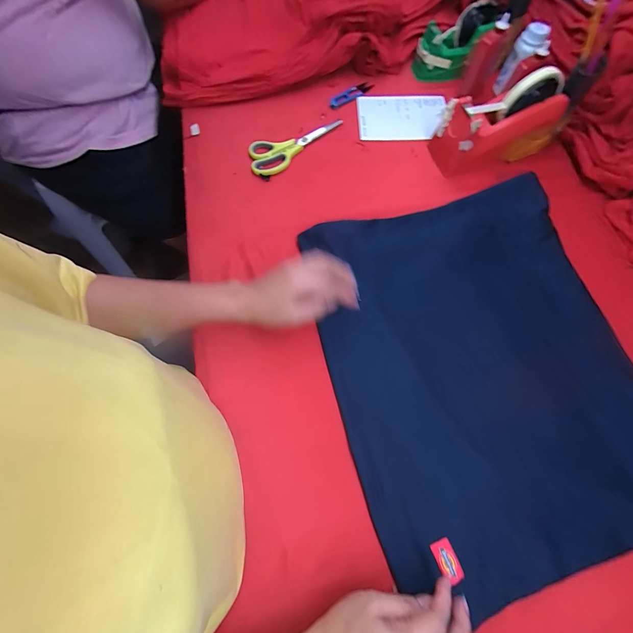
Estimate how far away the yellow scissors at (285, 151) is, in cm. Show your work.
Edge pixels: (248, 148), (342, 124)
Actual size across the line of sight ~ 17.1 cm
Size in the image = sqrt((342 - 248)**2 + (148 - 124)**2) = 97 px
Focal length ~ 290 px
Distance = focal length * actual size / size in the image = 290 * 17.1 / 97 = 51.1 cm
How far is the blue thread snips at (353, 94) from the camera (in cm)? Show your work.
Edge pixels: (330, 107), (372, 84)
Actual size across the line of sight ~ 9.1 cm
Size in the image = sqrt((372 - 330)**2 + (107 - 84)**2) = 48 px
Distance = focal length * actual size / size in the image = 290 * 9.1 / 48 = 55.0 cm
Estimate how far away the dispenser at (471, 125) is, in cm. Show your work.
Edge pixels: (429, 150), (569, 99)
Actual size across the line of sight ~ 23.3 cm
Size in the image = sqrt((569 - 429)**2 + (150 - 99)**2) = 149 px
Distance = focal length * actual size / size in the image = 290 * 23.3 / 149 = 45.3 cm
